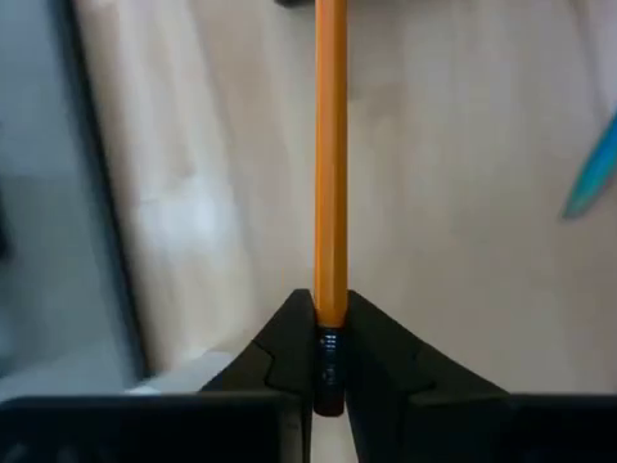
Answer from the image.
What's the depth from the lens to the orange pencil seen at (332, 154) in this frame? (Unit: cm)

8.6

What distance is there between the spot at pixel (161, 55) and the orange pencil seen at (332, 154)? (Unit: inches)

11.6

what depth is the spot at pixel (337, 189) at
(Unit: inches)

3.4

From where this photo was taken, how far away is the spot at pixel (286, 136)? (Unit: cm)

27.7

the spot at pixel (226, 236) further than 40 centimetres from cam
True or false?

False.

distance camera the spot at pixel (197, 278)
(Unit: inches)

13.0

